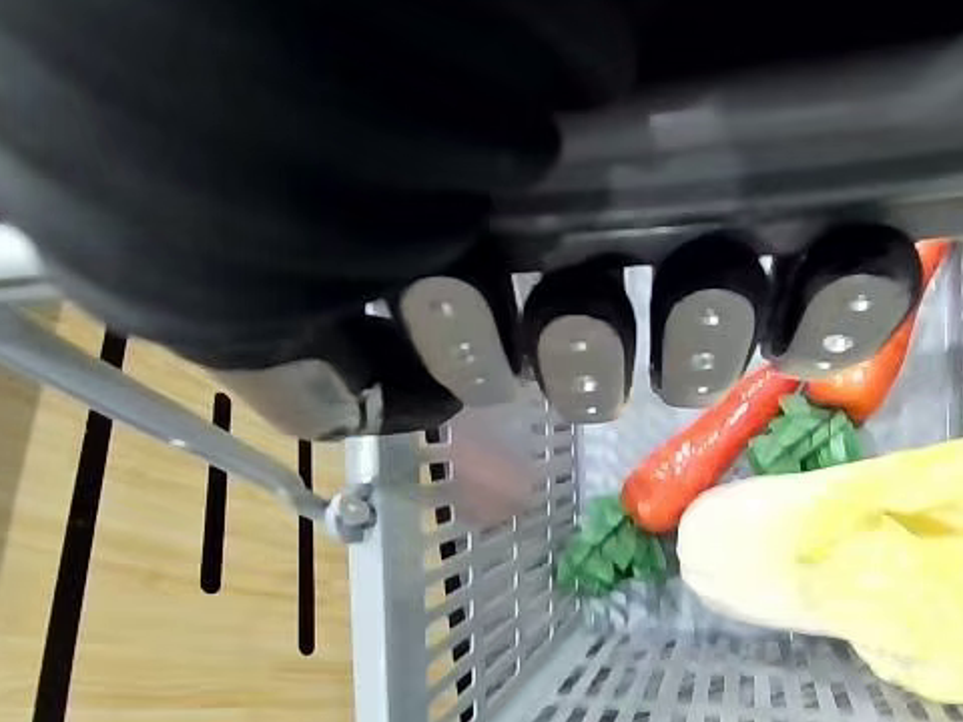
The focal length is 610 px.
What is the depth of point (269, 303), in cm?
6.4
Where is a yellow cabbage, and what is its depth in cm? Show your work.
Position in the image: (905, 562)
Opposite edges: (871, 460), (903, 688)
Size in pixels = √((903 − 871)² + (688 − 460)²) = 230 px
Actual size ≈ 9.9 cm
Distance = focal length × actual size / size in pixels = 610 × 9.9 / 230 = 26.3 cm
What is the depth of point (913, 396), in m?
0.31
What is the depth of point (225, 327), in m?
0.07
